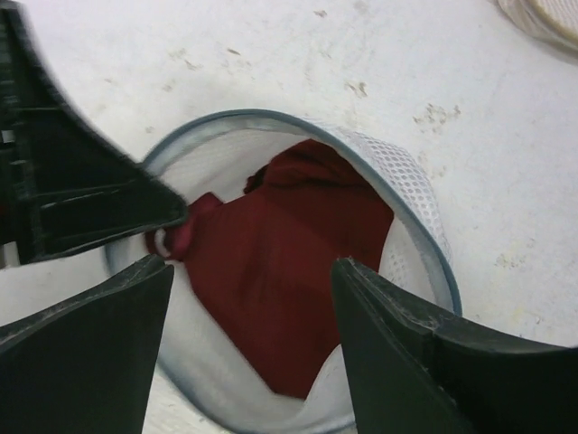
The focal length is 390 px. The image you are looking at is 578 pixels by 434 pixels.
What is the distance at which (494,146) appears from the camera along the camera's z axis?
319mm

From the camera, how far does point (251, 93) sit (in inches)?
13.82

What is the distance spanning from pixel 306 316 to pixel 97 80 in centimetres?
30.3

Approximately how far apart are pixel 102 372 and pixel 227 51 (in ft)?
1.13

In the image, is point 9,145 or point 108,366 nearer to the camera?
point 108,366

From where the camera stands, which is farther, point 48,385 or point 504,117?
point 504,117

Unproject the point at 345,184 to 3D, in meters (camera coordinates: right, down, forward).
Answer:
(0.032, -0.019, 0.233)

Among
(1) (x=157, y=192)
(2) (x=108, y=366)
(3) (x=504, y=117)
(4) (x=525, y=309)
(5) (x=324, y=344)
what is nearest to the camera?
(2) (x=108, y=366)

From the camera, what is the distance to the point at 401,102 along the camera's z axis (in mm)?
338

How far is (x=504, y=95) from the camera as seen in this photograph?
1.098 feet

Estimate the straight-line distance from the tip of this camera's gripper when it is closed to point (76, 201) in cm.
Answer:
8.3

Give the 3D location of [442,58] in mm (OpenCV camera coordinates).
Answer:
(133, -139, 352)

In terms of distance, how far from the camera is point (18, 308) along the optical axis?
0.955 feet

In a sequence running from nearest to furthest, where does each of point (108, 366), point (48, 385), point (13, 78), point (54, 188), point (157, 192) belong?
point (48, 385) → point (108, 366) → point (13, 78) → point (54, 188) → point (157, 192)

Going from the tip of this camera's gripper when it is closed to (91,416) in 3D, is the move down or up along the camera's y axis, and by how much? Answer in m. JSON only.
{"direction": "down", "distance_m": 0.024}

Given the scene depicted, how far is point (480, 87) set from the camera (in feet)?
1.11

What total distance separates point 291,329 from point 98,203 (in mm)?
140

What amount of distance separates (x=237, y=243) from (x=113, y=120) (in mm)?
195

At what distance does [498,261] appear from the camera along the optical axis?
28.6cm

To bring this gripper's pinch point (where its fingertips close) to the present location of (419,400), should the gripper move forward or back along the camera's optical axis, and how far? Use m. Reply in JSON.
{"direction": "back", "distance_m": 0.074}

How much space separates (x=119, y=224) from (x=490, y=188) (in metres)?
0.27

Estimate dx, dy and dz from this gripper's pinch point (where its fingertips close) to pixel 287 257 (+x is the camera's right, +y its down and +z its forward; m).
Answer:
(0.014, 0.008, 0.103)

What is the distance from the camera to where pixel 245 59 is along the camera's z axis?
365 millimetres

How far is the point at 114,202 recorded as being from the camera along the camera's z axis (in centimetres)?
17.8

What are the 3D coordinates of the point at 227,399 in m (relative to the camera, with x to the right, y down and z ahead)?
(-0.040, 0.116, 0.246)

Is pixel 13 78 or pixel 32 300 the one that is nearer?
pixel 13 78

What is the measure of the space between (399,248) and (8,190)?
17.1 centimetres
